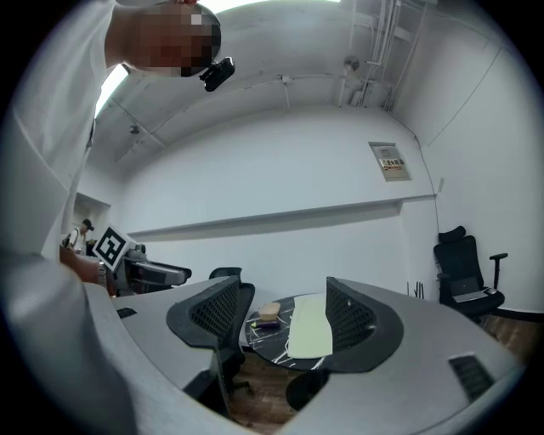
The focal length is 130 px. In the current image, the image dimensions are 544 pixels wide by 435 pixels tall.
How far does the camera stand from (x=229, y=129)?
1.66 m

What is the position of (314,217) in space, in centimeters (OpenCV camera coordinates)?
(39.4, 1.2, 128.1)

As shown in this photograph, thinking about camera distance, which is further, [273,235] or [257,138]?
[257,138]

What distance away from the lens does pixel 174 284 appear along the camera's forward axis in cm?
17.5

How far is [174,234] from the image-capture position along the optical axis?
1.50 meters

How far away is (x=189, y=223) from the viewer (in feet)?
4.38

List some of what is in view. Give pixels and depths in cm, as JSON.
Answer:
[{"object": "towel", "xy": [309, 330], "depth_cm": 49.2}]

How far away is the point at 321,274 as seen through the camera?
3.682 feet

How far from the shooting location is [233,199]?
1318 mm

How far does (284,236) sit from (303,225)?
227 millimetres

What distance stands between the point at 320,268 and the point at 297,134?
1.55 meters

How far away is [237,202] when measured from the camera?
1.30 meters

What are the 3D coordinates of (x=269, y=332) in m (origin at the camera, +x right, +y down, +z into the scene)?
(-0.033, 0.594, 0.518)

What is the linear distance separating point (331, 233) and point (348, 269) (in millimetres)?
398

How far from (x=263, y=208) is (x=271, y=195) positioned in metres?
0.15

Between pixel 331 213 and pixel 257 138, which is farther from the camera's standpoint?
pixel 257 138

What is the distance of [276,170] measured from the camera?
132.9 cm
